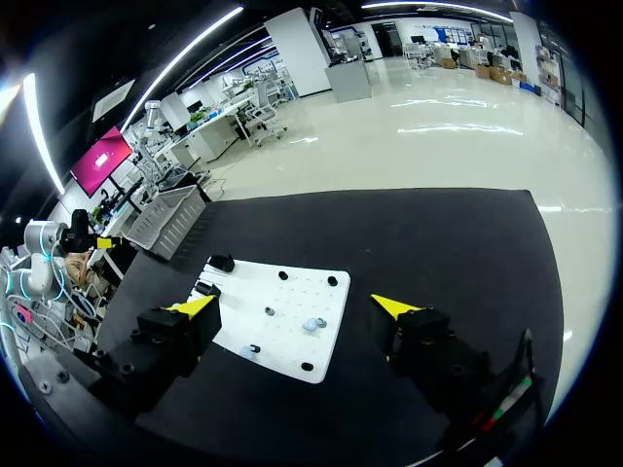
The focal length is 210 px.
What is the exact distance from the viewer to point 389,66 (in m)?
4.330

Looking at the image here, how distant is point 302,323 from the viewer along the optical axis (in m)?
0.255

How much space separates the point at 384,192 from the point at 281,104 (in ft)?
18.436

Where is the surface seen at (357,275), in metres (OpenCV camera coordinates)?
(0.080, 0.068, 0.275)

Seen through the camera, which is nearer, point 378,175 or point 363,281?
point 363,281

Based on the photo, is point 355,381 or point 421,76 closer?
point 355,381

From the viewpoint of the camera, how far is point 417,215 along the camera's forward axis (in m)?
0.299

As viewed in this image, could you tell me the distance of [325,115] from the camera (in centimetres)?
301.8

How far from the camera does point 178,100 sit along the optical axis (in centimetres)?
455.5

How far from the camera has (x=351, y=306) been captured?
24.8 cm

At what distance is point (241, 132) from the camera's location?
3.773 metres

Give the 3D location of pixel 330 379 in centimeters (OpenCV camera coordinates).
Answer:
(3.6, 17.9, 19.1)

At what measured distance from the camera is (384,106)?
255.3cm

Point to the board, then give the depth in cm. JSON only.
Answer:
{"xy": [293, 292], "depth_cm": 29.1}

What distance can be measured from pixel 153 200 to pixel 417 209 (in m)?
0.897

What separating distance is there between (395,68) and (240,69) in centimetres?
451.7

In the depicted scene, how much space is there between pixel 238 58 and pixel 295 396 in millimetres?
6792

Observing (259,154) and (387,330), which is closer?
(387,330)
